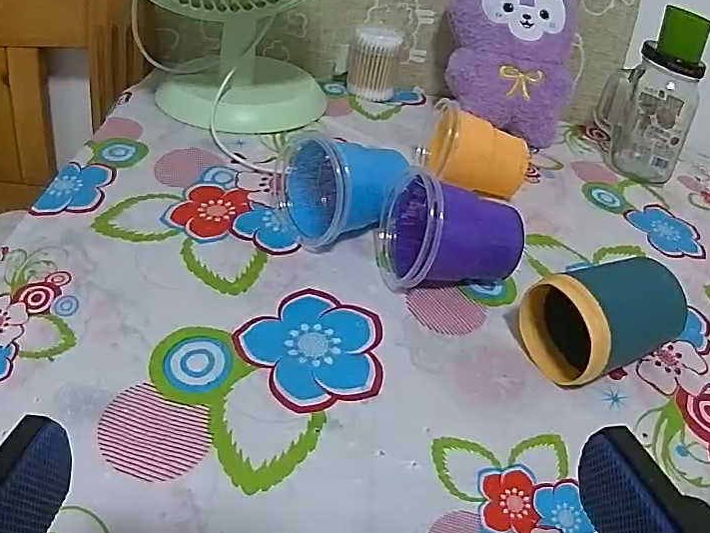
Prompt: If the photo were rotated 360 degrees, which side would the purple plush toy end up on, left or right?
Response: right

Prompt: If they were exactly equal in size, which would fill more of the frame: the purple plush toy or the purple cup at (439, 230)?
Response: the purple cup

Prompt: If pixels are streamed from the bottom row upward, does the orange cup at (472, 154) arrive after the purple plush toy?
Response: no

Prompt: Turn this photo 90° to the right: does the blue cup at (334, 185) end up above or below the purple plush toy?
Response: above

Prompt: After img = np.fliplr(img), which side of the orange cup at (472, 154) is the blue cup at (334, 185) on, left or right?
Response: right

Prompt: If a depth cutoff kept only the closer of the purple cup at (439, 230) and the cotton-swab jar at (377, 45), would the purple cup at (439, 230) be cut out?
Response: no

